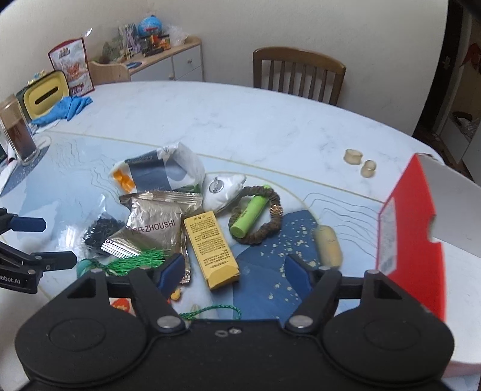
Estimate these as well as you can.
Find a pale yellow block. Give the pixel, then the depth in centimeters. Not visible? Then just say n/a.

[328, 247], 22.1 cm

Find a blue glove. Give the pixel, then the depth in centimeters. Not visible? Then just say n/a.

[66, 108], 48.4 cm

